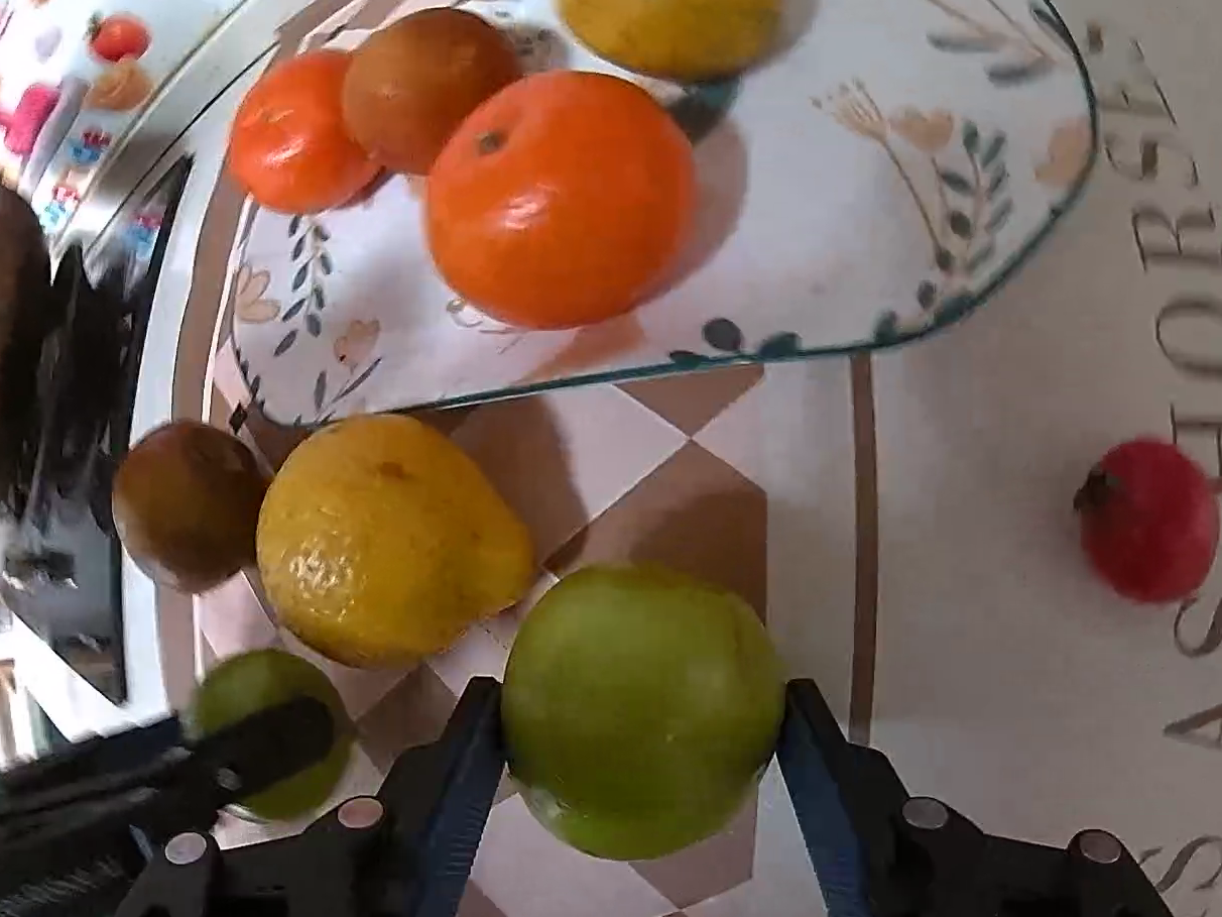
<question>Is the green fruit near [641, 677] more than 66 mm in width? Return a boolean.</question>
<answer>false</answer>
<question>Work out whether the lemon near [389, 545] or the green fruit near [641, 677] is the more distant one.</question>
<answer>lemon</answer>
